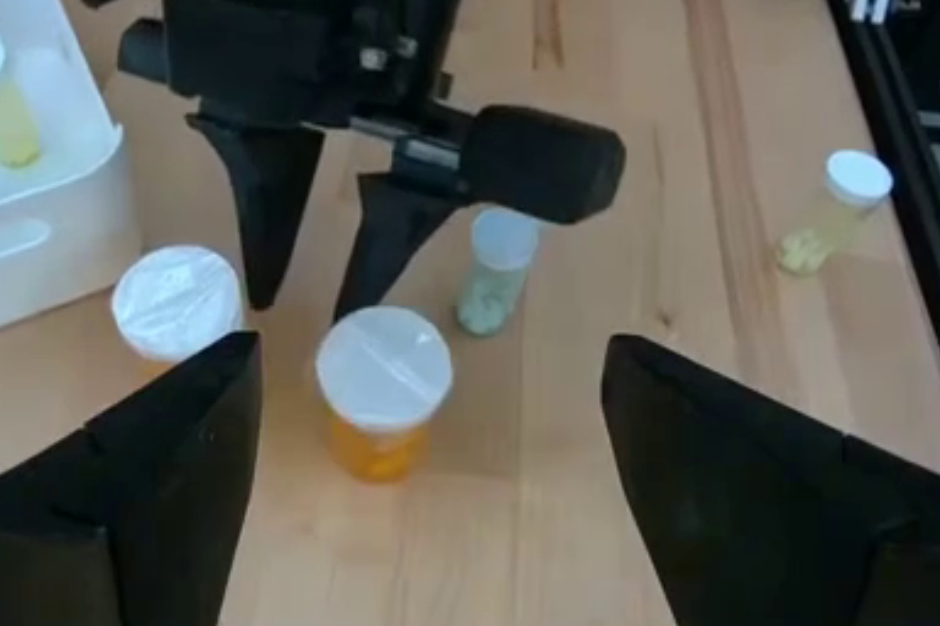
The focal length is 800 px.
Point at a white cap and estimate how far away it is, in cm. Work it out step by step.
Pixel: (383, 360)
Endpoints: (317, 369), (451, 369)
Size in the image = 451 − 317 = 134 px
Real size ≈ 4.5 cm
Depth = focal length × real size / size in the image = 800 × 4.5 / 134 = 26.9 cm
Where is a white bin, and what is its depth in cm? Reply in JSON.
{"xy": [6, 240], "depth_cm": 30.4}
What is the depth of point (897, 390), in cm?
34.4
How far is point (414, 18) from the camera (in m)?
0.245
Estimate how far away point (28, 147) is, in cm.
39.4
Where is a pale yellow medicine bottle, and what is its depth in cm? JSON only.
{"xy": [855, 172], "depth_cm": 33.6}
